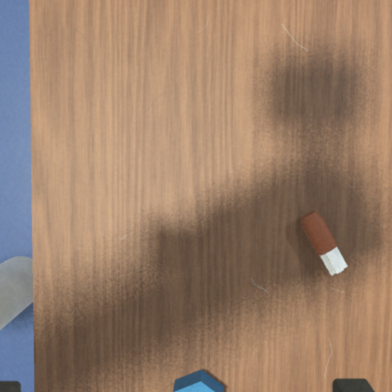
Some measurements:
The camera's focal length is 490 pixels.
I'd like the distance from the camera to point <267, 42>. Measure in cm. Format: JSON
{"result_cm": 30.3}
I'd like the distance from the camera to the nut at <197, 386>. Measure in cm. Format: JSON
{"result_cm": 30.7}
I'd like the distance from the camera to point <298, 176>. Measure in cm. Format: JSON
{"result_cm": 31.0}
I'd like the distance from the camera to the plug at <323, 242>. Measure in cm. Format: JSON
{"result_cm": 30.2}
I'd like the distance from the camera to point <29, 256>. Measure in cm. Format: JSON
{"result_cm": 94.1}
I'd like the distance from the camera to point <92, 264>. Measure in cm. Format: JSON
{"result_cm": 31.9}
